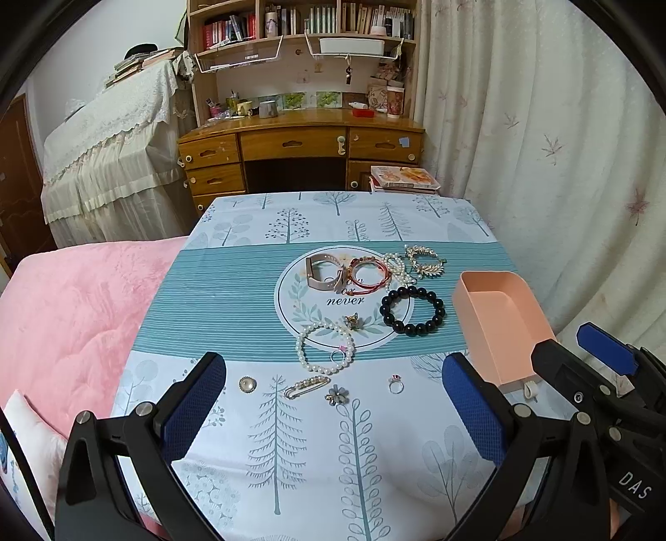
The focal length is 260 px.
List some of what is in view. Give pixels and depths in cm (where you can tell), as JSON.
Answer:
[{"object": "round button", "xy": [248, 384], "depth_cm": 27.2}, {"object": "red cord bracelet", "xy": [369, 273]}, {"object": "black bead bracelet", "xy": [412, 310]}, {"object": "white pearl bracelet", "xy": [325, 348]}, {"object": "box", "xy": [500, 321], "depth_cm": 32.4}, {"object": "pink bed", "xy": [71, 312]}]

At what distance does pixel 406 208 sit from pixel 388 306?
11.70 inches

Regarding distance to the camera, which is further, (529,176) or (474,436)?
(529,176)

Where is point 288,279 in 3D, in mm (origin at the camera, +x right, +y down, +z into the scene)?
(-66, -5, 389)

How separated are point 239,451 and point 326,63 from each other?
5.581ft

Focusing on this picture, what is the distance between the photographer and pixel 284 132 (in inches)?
38.27

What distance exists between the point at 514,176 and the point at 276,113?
1.14m

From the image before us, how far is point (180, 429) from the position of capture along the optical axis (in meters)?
0.07

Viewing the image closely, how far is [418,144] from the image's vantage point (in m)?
0.98

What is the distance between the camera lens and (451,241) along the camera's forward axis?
1.500ft

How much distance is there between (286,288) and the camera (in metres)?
0.38

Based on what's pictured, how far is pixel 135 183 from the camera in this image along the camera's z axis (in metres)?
0.98

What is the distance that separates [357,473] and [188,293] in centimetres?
35.4

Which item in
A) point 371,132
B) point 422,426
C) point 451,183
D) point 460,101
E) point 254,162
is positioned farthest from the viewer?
point 254,162

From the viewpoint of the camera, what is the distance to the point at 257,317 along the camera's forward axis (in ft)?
1.12

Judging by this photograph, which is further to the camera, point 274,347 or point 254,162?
point 254,162

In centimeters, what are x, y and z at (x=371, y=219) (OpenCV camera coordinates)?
(8.0, -12.9, 50.4)

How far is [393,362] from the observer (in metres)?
0.29
